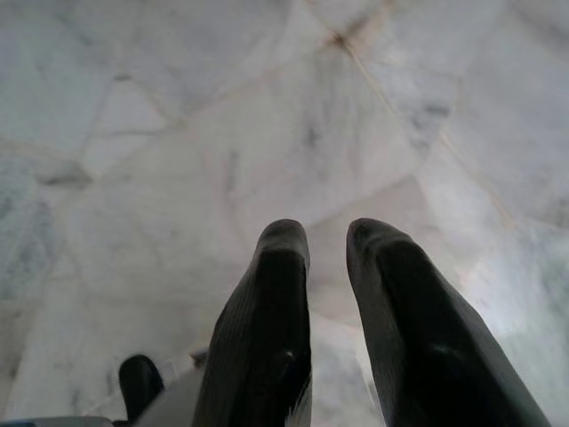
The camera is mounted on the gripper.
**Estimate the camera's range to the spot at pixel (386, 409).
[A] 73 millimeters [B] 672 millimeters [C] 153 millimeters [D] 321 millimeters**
A

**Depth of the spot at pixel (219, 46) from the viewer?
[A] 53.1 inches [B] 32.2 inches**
B

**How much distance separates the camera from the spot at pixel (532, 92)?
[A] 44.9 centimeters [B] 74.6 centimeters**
B

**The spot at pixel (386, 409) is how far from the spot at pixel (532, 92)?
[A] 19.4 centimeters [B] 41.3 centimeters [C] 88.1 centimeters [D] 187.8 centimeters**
C

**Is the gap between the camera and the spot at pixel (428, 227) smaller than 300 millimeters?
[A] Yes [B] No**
B

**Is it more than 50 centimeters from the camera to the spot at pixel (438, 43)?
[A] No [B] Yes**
B

